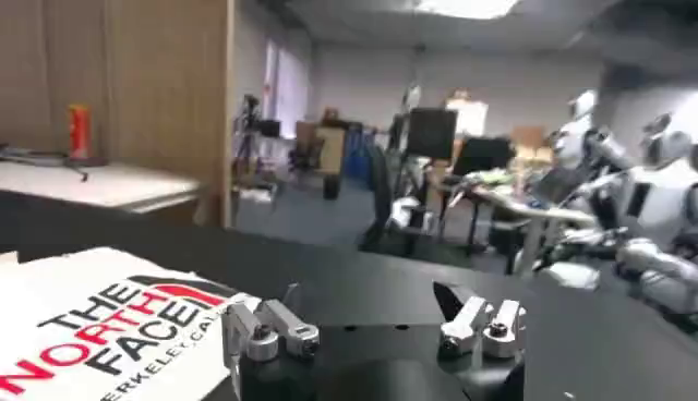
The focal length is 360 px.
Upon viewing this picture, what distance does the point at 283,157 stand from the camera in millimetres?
7524

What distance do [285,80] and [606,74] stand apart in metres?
6.46

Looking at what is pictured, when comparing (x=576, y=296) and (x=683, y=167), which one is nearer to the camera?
(x=576, y=296)

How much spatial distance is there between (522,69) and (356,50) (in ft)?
11.31

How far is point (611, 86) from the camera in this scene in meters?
6.92

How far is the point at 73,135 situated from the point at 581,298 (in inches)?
69.88

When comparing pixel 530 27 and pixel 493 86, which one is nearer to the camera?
pixel 530 27

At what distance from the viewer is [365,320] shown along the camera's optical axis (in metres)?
0.45

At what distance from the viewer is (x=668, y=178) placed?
1.65 meters

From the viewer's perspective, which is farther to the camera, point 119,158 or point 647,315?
point 119,158

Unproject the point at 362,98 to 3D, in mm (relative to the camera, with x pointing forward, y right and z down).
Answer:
(7789, 242, -2336)

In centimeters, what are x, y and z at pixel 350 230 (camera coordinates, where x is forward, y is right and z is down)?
(408.5, -1.1, 28.6)

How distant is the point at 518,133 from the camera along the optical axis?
734.0cm

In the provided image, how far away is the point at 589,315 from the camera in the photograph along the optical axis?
1.784ft

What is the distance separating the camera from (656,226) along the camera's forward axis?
5.377 feet

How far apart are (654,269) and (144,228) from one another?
5.818 ft

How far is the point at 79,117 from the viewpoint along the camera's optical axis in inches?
55.15
